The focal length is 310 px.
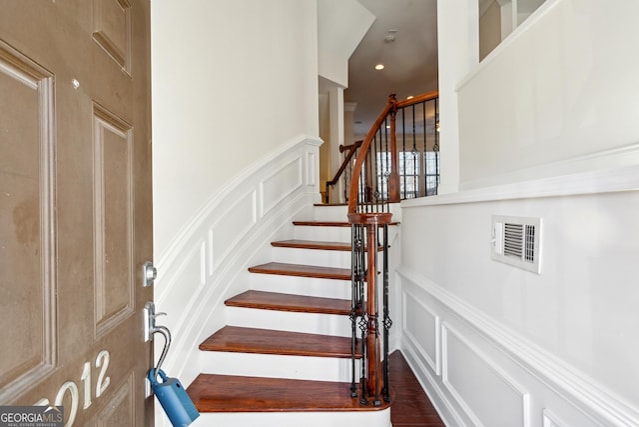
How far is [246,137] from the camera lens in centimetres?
236

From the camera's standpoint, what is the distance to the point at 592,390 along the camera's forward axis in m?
0.83

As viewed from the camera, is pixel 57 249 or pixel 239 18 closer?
pixel 57 249

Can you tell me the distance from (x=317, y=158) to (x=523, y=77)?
90.4 inches

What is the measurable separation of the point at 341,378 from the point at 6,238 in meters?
1.68

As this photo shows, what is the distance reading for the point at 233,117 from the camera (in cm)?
220

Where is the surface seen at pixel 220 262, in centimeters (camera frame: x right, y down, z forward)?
(-65, 32, 204)

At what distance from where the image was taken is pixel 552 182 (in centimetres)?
97

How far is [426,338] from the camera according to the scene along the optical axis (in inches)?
82.4

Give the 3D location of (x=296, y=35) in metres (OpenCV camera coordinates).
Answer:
(-0.23, -1.76, 3.11)

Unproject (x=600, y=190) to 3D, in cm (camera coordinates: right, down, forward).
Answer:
(72, -6, 80)

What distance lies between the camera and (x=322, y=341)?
74.4 inches

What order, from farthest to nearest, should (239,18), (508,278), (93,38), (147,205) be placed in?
(239,18) → (508,278) → (147,205) → (93,38)

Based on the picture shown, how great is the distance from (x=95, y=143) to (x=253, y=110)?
6.18 ft

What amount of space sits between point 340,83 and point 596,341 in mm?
4796

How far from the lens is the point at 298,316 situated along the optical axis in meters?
2.01

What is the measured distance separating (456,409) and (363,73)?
603cm

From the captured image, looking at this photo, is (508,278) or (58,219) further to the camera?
(508,278)

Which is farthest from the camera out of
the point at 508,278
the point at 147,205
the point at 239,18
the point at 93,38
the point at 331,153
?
the point at 331,153

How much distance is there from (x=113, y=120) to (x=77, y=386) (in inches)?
22.9

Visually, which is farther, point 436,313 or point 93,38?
point 436,313

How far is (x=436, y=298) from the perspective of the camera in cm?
185

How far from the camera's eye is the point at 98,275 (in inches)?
27.4
